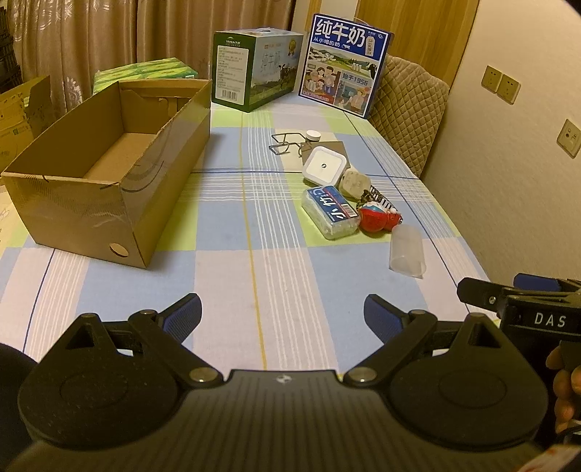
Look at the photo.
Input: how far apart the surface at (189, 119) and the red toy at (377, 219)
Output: Roughly 31.7 cm.
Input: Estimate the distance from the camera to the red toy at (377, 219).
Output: Roughly 37.8 cm.
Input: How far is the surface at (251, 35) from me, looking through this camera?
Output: The surface at (251, 35) sits about 50.0 cm away.
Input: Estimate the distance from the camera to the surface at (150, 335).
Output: About 7.5 cm.
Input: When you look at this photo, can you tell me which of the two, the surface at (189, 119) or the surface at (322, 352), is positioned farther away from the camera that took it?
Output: That would be the surface at (189, 119).
